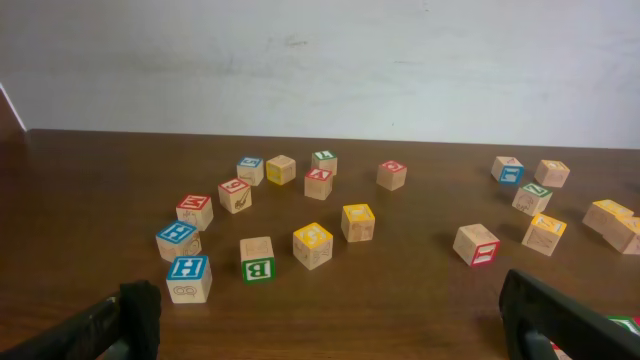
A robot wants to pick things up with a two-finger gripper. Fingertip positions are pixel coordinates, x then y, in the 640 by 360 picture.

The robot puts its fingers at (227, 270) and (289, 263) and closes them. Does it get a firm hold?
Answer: Yes

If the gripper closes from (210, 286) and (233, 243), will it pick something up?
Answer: No

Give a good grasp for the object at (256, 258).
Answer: [[231, 270], [283, 262]]

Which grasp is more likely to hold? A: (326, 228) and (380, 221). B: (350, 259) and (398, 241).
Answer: A

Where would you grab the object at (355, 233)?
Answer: [[334, 232], [377, 226]]

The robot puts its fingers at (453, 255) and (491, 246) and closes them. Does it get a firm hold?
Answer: Yes

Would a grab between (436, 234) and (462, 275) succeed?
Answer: No

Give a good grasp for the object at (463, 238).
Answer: [[440, 253], [503, 247]]

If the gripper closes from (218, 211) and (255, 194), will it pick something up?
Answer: Yes

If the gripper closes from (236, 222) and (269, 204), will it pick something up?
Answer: No

